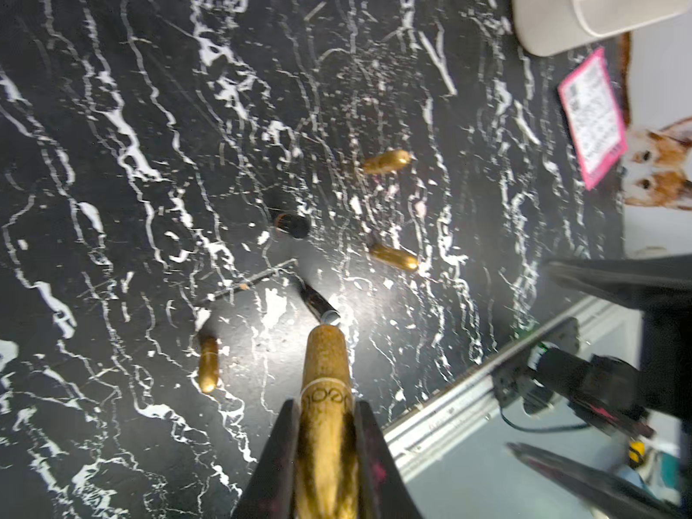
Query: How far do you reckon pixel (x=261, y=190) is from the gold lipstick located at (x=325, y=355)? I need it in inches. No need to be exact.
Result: 8in.
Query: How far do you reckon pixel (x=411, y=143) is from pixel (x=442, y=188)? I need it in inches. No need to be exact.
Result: 3in.
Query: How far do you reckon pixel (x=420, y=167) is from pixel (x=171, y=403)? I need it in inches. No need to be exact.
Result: 15in.
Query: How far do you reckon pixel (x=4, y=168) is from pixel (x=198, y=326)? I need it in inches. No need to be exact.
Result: 8in.
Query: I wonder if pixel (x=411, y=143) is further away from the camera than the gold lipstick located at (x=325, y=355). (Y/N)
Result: Y.
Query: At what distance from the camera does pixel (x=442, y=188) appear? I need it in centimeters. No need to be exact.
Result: 38cm.
